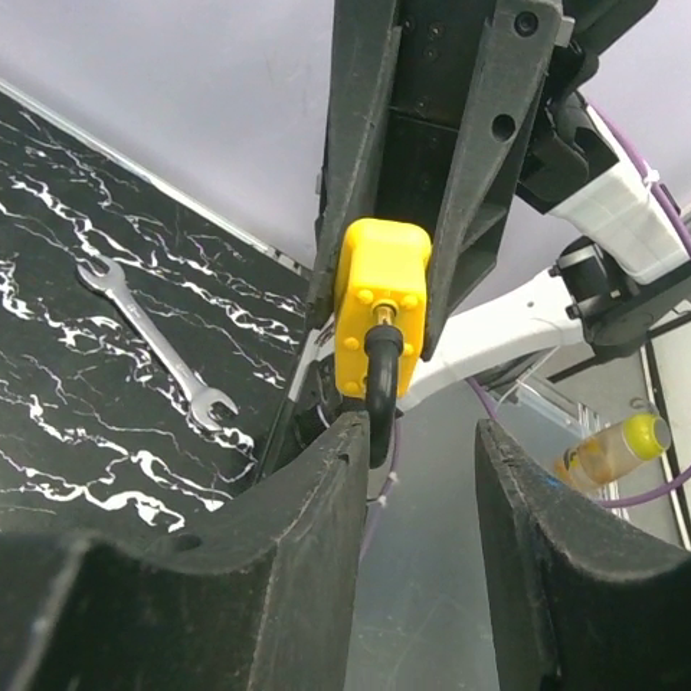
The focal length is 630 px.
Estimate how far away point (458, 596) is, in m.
0.709
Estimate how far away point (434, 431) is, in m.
0.831
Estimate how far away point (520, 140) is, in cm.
21.6
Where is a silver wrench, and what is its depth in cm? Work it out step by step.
Pixel: (105, 281)
Edges: (90, 262), (212, 409)
Apparent size = sqrt((212 - 90)**2 + (409 - 262)**2) = 191 px
Actual size ~ 20.0 cm
Depth = focal length * actual size / apparent size = 630 * 20.0 / 191 = 66.0 cm
